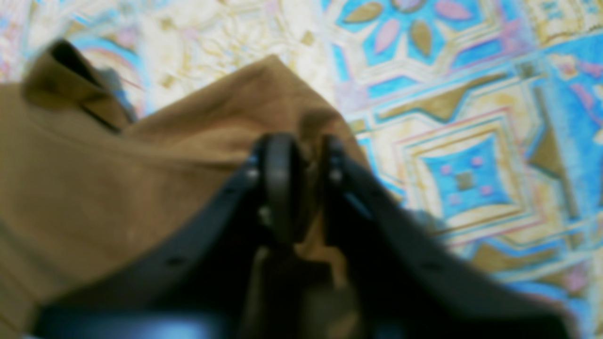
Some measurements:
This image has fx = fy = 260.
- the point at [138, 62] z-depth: 14.1 centimeters
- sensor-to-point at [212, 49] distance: 13.4 centimeters
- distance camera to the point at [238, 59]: 13.2 centimeters
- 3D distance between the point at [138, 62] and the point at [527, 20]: 19.1 centimeters
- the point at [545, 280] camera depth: 10.4 centimeters
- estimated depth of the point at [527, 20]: 11.1 centimeters
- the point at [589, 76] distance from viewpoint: 10.6 centimeters
